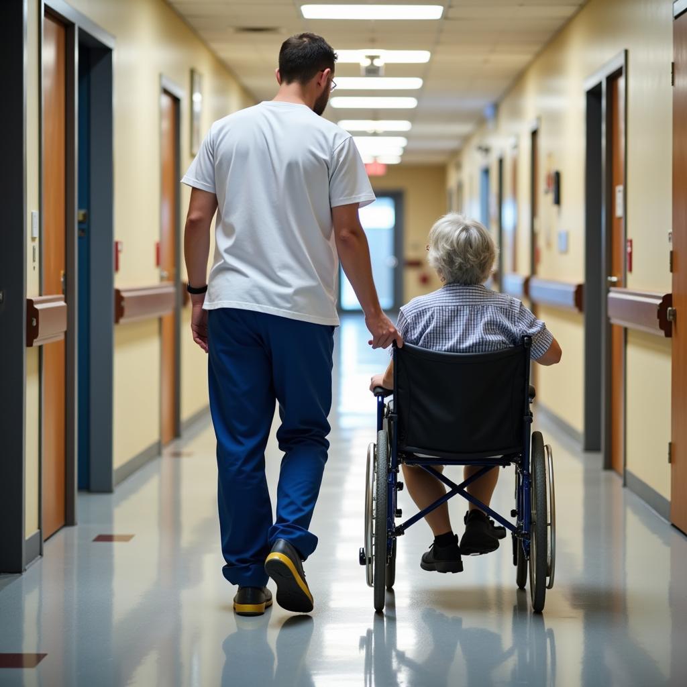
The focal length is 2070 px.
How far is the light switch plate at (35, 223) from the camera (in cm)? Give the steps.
Edges: (33, 210), (33, 240)
Actual size ≈ 11.1 cm
Size in the image = 240 - 210 = 30 px
Distance = focal length · actual size / size in the image = 2070 · 11.1 / 30 = 765.9 cm
